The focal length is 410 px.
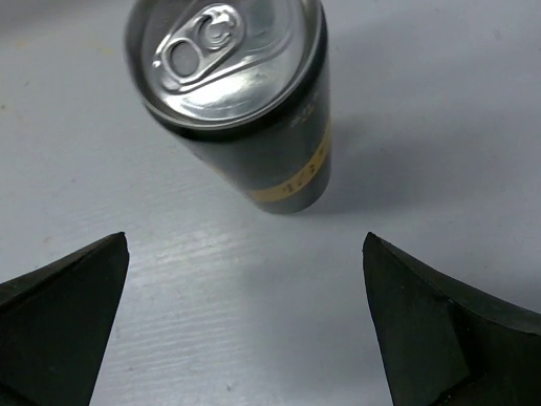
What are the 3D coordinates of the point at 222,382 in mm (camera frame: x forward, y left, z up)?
(233, 27, -101)

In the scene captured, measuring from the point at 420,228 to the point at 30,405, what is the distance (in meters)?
0.201

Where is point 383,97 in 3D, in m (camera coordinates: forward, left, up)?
(0.249, -0.068, 0.064)

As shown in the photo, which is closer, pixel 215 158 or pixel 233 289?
pixel 215 158

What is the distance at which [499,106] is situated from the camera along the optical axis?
238 mm

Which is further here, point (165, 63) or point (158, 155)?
point (158, 155)

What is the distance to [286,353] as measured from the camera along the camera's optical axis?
0.758 feet

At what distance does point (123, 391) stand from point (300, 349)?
0.108 meters

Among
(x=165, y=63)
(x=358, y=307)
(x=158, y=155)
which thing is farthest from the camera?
(x=158, y=155)

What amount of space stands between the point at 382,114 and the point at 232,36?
160 mm

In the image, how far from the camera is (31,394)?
88mm

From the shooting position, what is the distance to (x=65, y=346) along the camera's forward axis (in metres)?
0.102

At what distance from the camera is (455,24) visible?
0.250 metres

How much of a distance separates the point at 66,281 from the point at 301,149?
81mm

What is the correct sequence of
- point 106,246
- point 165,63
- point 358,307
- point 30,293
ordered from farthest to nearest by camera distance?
1. point 358,307
2. point 106,246
3. point 165,63
4. point 30,293

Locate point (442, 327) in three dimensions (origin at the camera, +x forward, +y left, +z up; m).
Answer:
(0.086, -0.035, -0.026)

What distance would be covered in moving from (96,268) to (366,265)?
0.293ft

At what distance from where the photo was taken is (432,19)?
253 millimetres

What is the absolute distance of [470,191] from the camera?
0.232 meters

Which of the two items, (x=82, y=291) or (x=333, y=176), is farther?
(x=333, y=176)

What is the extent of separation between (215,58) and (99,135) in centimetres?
19.4

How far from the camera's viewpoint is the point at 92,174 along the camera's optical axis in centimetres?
26.8

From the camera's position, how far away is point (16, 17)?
301mm
